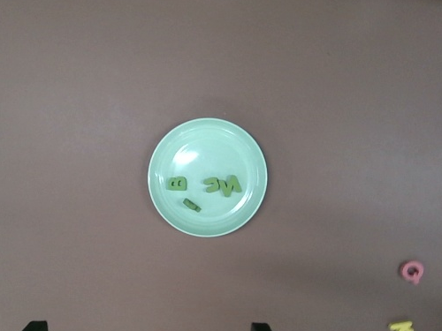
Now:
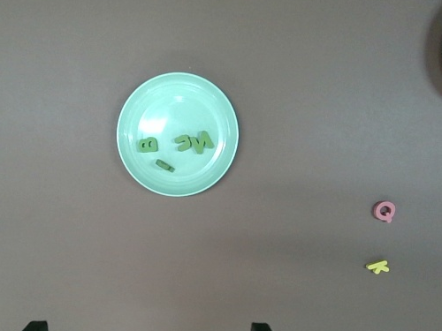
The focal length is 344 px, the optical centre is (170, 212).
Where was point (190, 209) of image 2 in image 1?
[212, 249]
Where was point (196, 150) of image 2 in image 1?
[224, 193]
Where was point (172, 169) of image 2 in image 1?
[199, 209]
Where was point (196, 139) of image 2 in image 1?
[225, 182]
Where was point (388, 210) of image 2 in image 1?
[416, 271]
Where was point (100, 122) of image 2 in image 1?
[133, 157]
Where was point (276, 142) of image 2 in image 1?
[304, 192]
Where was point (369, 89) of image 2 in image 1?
[402, 148]
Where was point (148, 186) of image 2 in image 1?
[174, 224]
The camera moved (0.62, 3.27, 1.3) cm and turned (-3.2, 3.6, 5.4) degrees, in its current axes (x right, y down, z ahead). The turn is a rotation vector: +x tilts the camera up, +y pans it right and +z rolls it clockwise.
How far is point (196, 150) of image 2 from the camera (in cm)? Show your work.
Match in image 1: (224, 193)
Lens distortion: small
Corrected for the turn = (224, 193) rotated by (3.2, -3.6, -5.4) degrees = (199, 170)
Parallax in y = 170 - 150 = 20 px
Pixels from centre = 170 - 212 = -42 px
Depth = (focal length * move down - pixels from centre * move ahead) / parallax = (344 * 3.27 - (-42) * 1.3) / 20 = (1124.88 - (-54.6)) / 20 = 1179.48 / 20 = 59.0 cm
